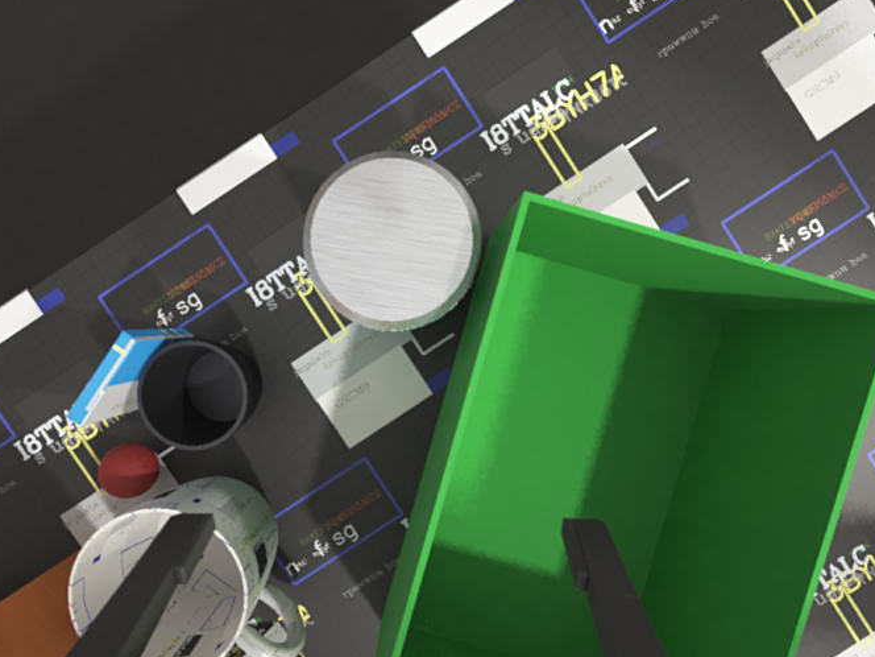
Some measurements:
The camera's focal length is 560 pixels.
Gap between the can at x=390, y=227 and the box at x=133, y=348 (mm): 96 mm
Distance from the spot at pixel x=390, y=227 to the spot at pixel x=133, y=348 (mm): 145 mm
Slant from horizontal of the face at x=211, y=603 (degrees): 82 degrees
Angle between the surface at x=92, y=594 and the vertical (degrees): 1 degree
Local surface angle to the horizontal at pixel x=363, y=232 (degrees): 0 degrees
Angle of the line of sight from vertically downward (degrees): 1 degree
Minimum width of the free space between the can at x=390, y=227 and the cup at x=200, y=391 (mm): 65 mm
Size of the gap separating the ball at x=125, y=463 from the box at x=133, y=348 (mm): 20 mm
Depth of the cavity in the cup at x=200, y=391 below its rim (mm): 44 mm
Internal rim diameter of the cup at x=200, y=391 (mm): 53 mm
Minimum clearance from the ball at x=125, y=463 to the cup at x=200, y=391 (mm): 27 mm
